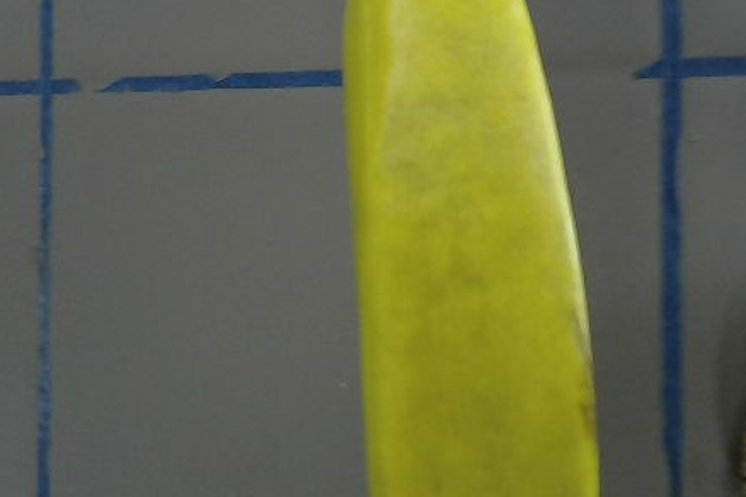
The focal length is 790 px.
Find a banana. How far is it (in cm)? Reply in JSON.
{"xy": [477, 358], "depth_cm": 11.0}
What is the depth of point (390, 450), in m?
0.112
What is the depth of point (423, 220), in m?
0.113
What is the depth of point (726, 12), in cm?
40.0
